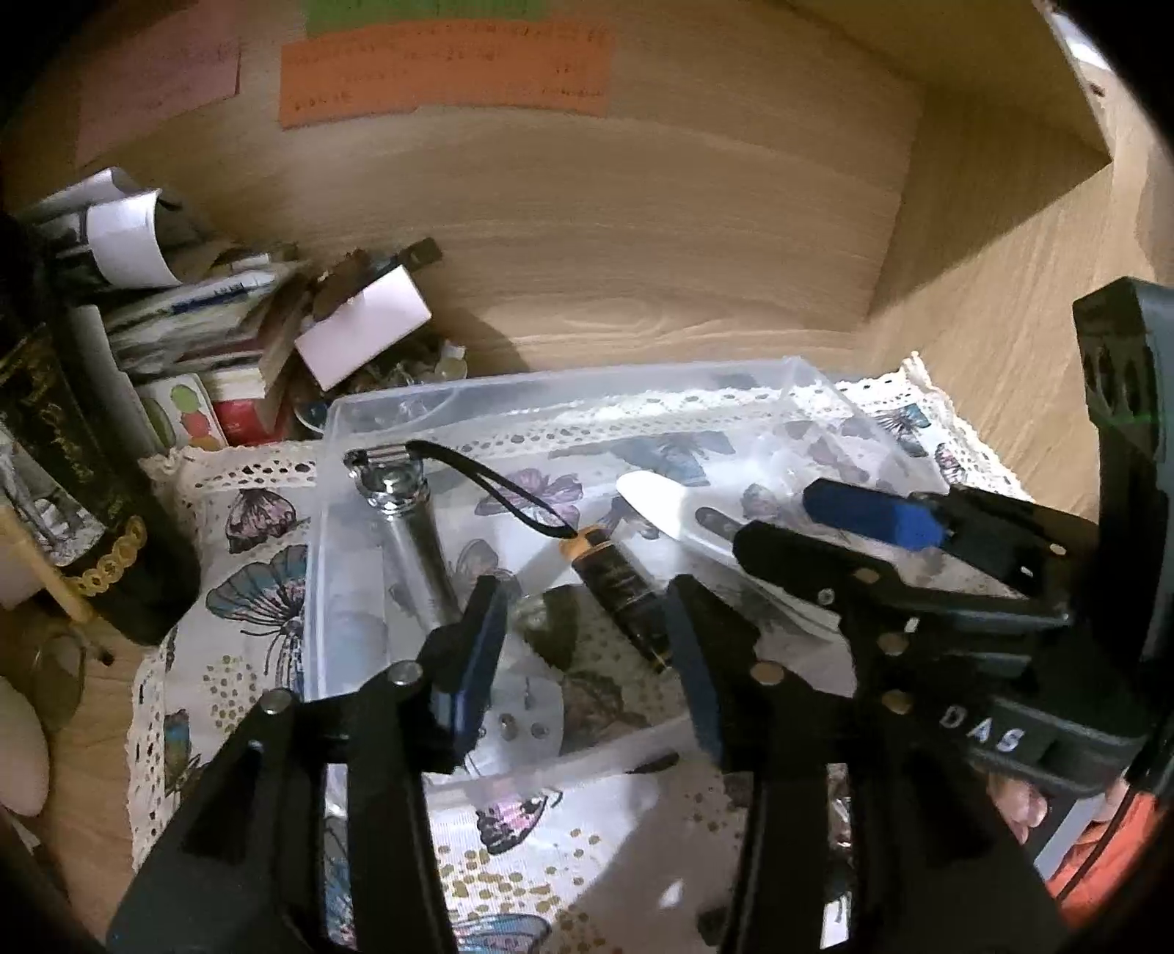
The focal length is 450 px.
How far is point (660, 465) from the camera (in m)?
0.273
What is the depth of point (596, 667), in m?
0.174
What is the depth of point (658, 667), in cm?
17.1
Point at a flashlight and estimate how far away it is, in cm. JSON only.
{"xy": [412, 543], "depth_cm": 10.9}
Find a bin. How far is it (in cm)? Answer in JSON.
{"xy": [557, 388], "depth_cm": 21.5}
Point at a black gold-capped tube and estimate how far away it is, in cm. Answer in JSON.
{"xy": [621, 587], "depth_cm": 19.2}
